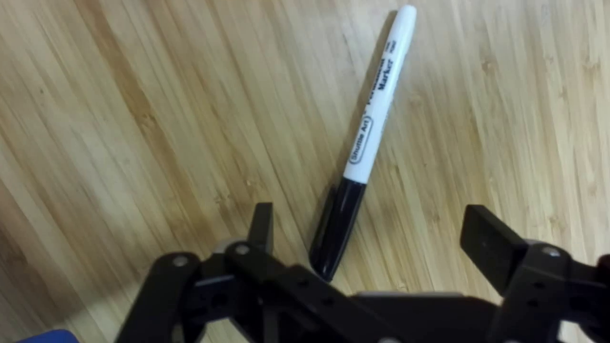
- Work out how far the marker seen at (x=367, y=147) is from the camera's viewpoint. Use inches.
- 6.6 inches
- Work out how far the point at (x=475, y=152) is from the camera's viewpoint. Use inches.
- 7.8 inches
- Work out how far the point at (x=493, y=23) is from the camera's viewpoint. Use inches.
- 7.3 inches
